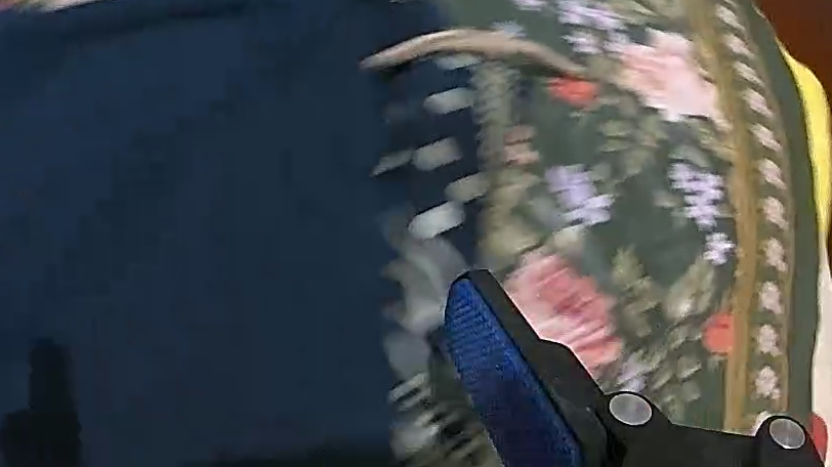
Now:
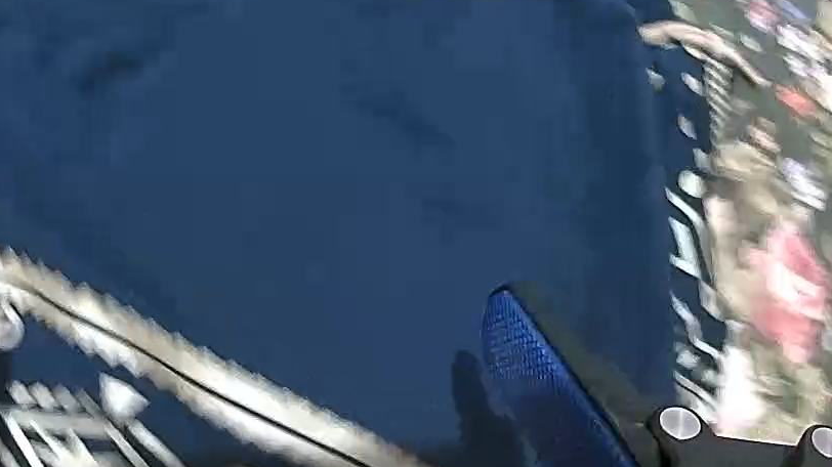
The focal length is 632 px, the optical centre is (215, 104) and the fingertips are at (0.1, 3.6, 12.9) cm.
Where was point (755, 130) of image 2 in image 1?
[504, 144]
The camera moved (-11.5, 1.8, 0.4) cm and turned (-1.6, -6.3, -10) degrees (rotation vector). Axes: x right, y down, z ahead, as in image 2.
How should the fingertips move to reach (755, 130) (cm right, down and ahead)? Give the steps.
Same point in image 1: (504, 144)
Lens distortion: too large to triangulate
Estimated depth ≈ 20.3 cm
Right of the camera ≈ 24.0 cm
Down from the camera ≈ 1.2 cm
From the fingertips = (right, down, depth) − fingertips = (24.0, 1.2, 20.3) − (0.1, 3.6, 12.9) = (23.9, -2.4, 7.4) cm
Would the fingertips close on that exact spot? no
